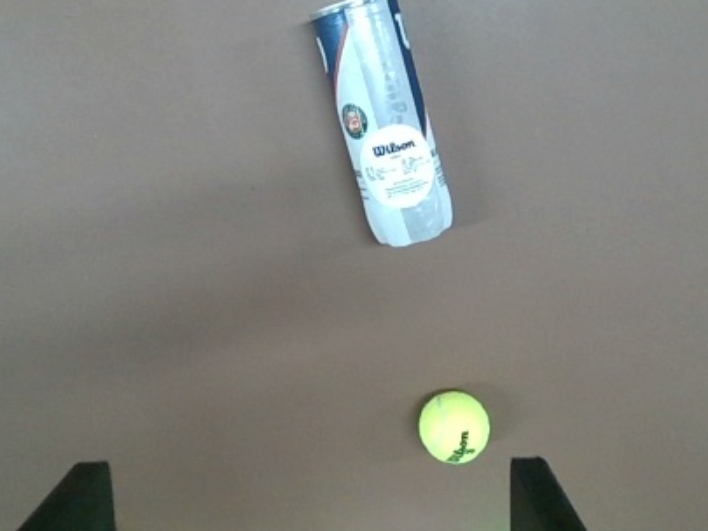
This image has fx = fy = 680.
Is pixel (694,236) at less than 800 millimetres from the camera?
1: Yes
2: No
Answer: 1
Which of the two, pixel (388,325) or pixel (560,4), is further from the camera?
1: pixel (388,325)
2: pixel (560,4)
Answer: 1
So how far away from us is pixel (450,177) in this picture?
1: 628 millimetres
2: 68 millimetres
3: 142 millimetres
4: 299 millimetres
Answer: 1
How far off is pixel (359,231) from whoever took this picture?
1: 63 millimetres
2: 136 millimetres
3: 645 millimetres
4: 297 millimetres
Answer: 3
Work out how far pixel (698,88) is from the camera's viewpoint.
1: 910 millimetres
2: 597 millimetres
Answer: 2
In three-dimensional space, how far apart are pixel (698,88) and pixel (388,325)?
1: 196 millimetres
2: 361 millimetres
Answer: 2
How far off is pixel (128,44) from whoever took this picture?
1: 593 millimetres
2: 2789 millimetres
3: 1286 millimetres
4: 6050 millimetres
Answer: 1
